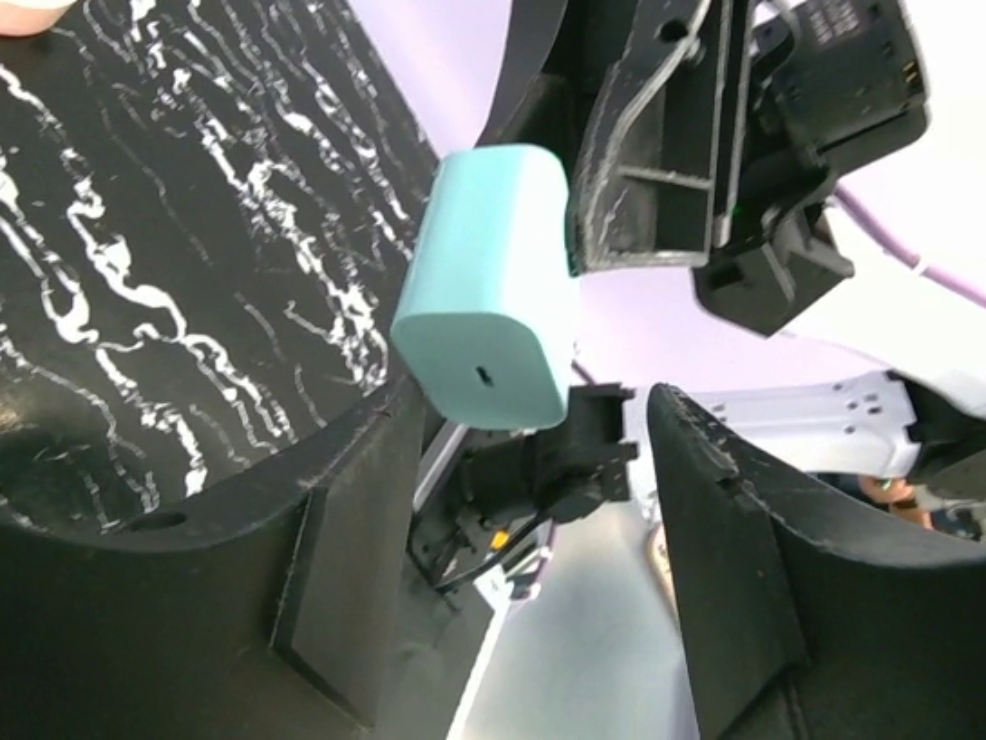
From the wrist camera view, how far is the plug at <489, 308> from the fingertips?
3.8 cm
